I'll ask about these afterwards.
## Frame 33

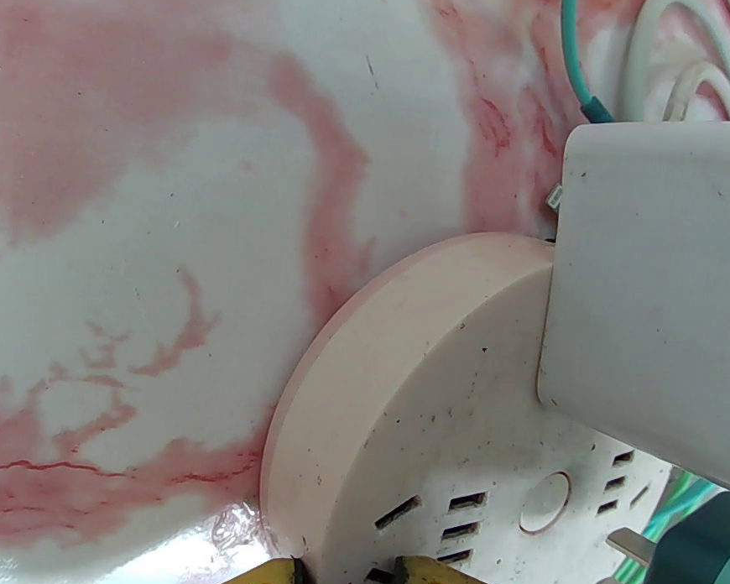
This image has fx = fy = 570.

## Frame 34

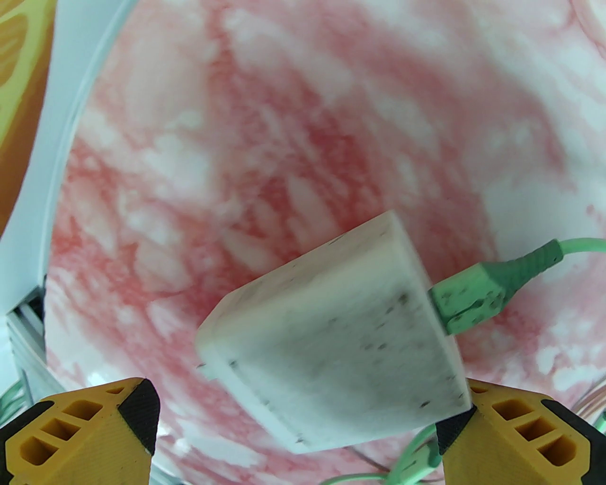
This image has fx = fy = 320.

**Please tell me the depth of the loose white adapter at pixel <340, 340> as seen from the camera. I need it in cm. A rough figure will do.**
From the lens, the loose white adapter at pixel <340, 340> is about 6 centimetres away.

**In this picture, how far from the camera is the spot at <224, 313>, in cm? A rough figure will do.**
The distance from the camera to the spot at <224, 313> comes out to 8 centimetres.

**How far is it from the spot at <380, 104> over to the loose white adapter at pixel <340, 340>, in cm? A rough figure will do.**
The vector from the spot at <380, 104> to the loose white adapter at pixel <340, 340> has a length of 6 centimetres.

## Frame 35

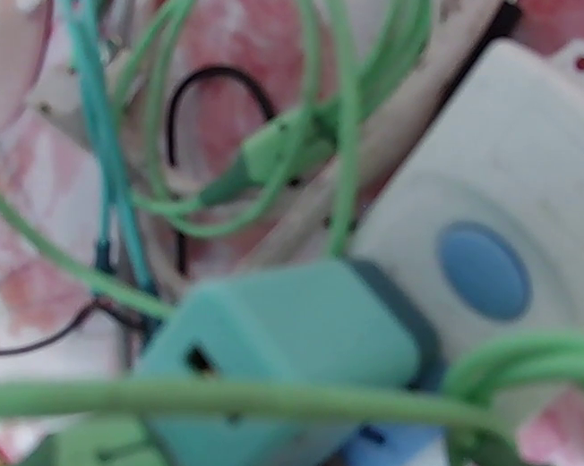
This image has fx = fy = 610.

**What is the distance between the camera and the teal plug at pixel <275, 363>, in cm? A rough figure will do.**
The teal plug at pixel <275, 363> lies at roughly 8 centimetres from the camera.

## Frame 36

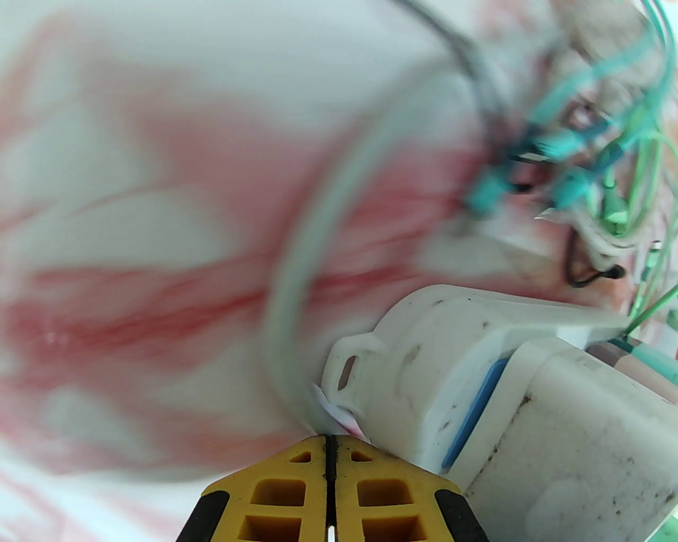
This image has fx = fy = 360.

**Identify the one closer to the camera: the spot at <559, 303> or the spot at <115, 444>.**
In this photo, of the spot at <559, 303> and the spot at <115, 444>, the one closer to the camera is the spot at <115, 444>.

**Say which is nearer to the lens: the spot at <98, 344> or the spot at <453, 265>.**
In the depth comparison of the spot at <98, 344> and the spot at <453, 265>, the closer one is the spot at <98, 344>.

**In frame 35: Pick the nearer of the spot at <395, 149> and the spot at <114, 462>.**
In the comparison between the spot at <395, 149> and the spot at <114, 462>, the closer to the camera is the spot at <114, 462>.

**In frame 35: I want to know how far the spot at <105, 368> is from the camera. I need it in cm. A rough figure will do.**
The camera depth at the spot at <105, 368> is 23 centimetres.

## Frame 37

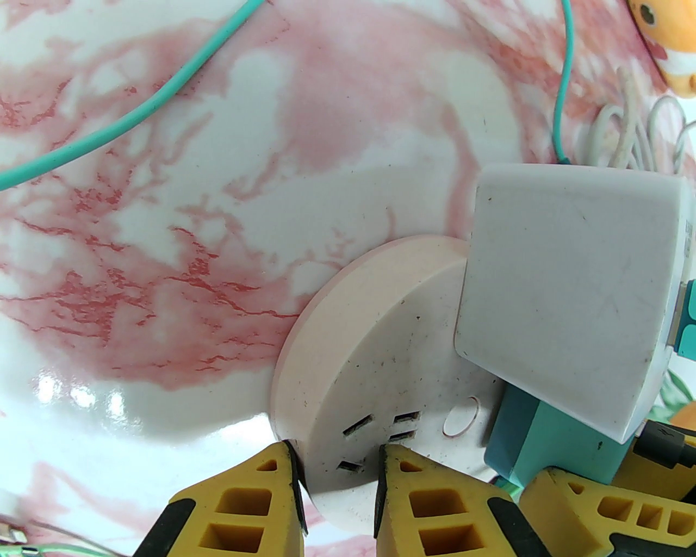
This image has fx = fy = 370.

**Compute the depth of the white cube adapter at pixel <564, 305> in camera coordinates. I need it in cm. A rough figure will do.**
Looking through the camera, the white cube adapter at pixel <564, 305> is about 6 centimetres away.

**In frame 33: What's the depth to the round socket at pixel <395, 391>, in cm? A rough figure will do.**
The round socket at pixel <395, 391> sits 8 centimetres from the camera.

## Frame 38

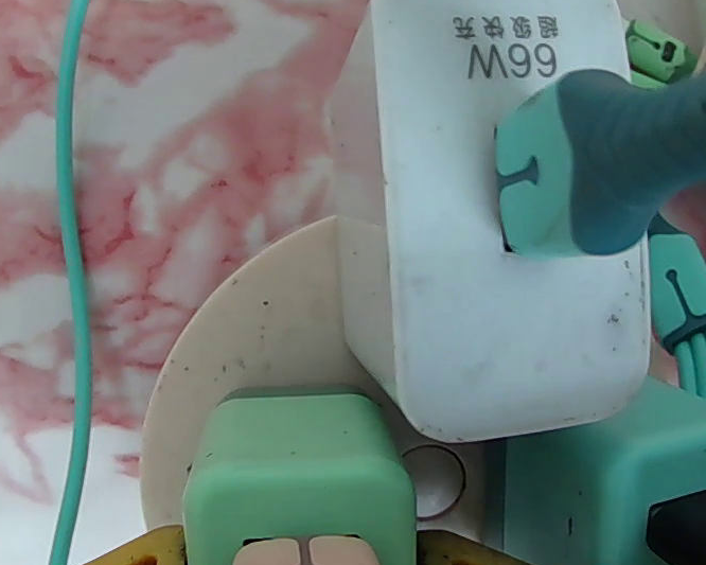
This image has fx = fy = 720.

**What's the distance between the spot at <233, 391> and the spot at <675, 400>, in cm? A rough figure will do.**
The straight-line distance between the spot at <233, 391> and the spot at <675, 400> is 6 centimetres.

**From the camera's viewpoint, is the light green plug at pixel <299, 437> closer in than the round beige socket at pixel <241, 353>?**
Yes.

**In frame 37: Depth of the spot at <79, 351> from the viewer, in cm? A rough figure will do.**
Seen from the camera, the spot at <79, 351> lies at a depth of 8 centimetres.

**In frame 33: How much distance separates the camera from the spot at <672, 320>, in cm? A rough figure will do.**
Seen from the camera, the spot at <672, 320> lies at a depth of 7 centimetres.

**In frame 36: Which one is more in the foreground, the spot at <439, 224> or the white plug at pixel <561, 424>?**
Of the spot at <439, 224> and the white plug at pixel <561, 424>, the camera is closer to the white plug at pixel <561, 424>.

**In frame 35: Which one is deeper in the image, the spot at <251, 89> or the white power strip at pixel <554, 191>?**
Comparing how far the white power strip at pixel <554, 191> and the spot at <251, 89> are from the camera, the farther is the spot at <251, 89>.

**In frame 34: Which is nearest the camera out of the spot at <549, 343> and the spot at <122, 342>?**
When the spot at <549, 343> and the spot at <122, 342> are compared by distance to the camera, the closer is the spot at <549, 343>.

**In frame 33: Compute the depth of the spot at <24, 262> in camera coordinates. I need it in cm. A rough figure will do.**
The distance from the camera to the spot at <24, 262> comes out to 8 centimetres.

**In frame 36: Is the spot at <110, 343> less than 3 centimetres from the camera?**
No.

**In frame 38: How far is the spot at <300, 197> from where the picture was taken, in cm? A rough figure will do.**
The camera depth at the spot at <300, 197> is 15 centimetres.

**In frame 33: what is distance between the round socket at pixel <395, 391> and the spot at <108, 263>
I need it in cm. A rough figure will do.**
As the crow flies, the round socket at pixel <395, 391> to the spot at <108, 263> is 5 centimetres.

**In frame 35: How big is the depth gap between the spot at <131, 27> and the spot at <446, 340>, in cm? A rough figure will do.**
The distance from the camera to the spot at <131, 27> exceeds that to the spot at <446, 340> by 9 centimetres.

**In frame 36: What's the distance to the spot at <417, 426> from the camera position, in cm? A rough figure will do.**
The estimated depth of the spot at <417, 426> from the camera is 7 centimetres.

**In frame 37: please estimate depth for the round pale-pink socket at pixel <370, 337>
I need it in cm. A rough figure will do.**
From the lens, the round pale-pink socket at pixel <370, 337> is about 8 centimetres away.

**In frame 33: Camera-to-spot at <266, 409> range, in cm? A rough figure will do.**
Relative to the camera, the spot at <266, 409> sits at a depth of 10 centimetres.

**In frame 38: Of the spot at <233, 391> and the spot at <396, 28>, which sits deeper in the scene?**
Between the spot at <233, 391> and the spot at <396, 28>, the object deeper in the scene is the spot at <233, 391>.

